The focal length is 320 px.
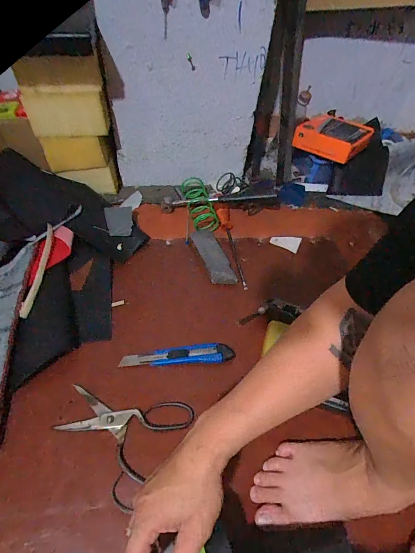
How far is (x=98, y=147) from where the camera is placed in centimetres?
68.0

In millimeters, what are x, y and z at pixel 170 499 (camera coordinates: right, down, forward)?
(-35, 208, 300)

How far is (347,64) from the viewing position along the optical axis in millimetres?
834

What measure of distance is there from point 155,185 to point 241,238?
0.888 ft

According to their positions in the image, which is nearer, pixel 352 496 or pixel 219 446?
pixel 219 446

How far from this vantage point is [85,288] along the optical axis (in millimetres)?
594

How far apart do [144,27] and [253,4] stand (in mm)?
198

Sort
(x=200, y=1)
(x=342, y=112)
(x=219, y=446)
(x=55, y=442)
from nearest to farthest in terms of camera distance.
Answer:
(x=219, y=446) → (x=55, y=442) → (x=200, y=1) → (x=342, y=112)

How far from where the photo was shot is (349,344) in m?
0.316

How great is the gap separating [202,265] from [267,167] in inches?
15.53

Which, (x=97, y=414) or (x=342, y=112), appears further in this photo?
(x=342, y=112)

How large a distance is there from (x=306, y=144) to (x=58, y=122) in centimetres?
55.7

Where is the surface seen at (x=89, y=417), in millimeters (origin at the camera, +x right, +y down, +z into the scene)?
(-171, 206, 467)

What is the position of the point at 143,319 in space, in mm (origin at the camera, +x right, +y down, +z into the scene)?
(-116, 78, 576)

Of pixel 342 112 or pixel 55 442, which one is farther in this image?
pixel 342 112

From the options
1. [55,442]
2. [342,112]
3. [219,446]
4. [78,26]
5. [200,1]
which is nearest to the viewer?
[219,446]

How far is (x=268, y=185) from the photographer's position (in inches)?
32.67

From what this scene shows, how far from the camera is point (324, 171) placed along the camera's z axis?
0.879 metres

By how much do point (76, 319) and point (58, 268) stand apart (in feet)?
0.366

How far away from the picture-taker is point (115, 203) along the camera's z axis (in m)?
0.760

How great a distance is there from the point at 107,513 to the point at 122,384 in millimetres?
164

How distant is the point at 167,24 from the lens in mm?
583

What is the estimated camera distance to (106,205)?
0.709m
